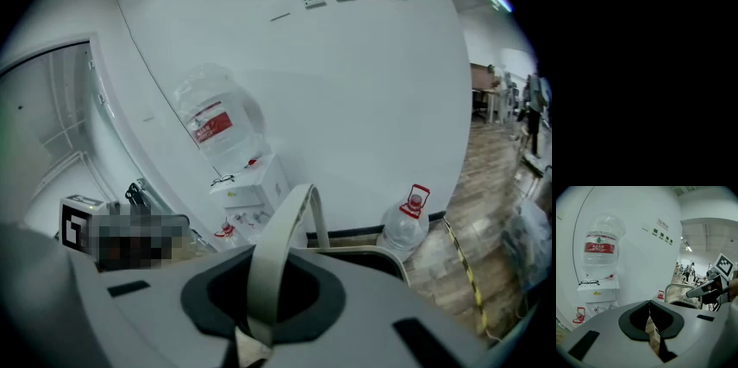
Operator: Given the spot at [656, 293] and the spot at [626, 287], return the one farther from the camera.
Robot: The spot at [656, 293].
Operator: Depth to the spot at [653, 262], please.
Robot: 73.8 cm.
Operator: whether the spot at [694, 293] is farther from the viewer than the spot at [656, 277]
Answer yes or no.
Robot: No.
